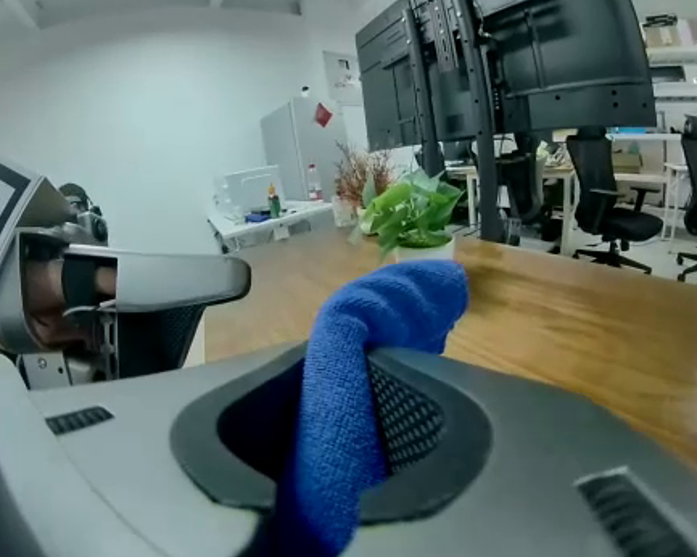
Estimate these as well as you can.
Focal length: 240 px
How far away does the spot at (x=321, y=28) sit from the point where this was shot? (in m) Answer: 1.55
camera to the spot at (x=161, y=342) distance pls
(in m) Answer: 0.14
In three-dimensional space, how far apart are the spot at (x=536, y=185) and the spot at (x=277, y=15)? (in m) Answer: 2.69
How far does the spot at (x=551, y=277) lie from the point of view of this shot? (in m) Answer: 0.34
Which is nearest the camera out of the spot at (x=536, y=185) and the spot at (x=313, y=49)? Answer: spot at (x=536, y=185)
Tell me the distance from the viewpoint to the spot at (x=532, y=78). (in m) Answer: 0.43
